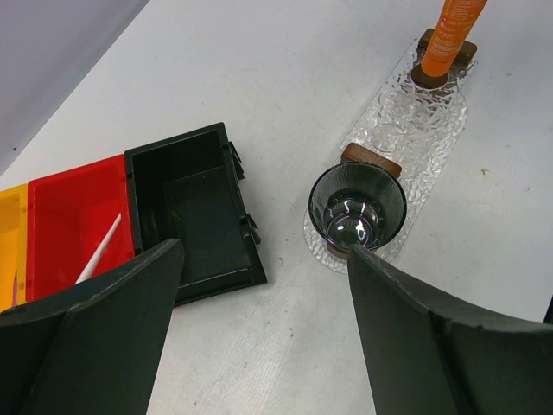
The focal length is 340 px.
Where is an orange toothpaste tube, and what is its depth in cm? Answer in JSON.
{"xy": [460, 15], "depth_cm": 29.3}
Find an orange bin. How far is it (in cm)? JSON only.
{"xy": [14, 198], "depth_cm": 39.8}
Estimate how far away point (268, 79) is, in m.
0.491
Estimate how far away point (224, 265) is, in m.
0.403
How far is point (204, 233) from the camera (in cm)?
42.1
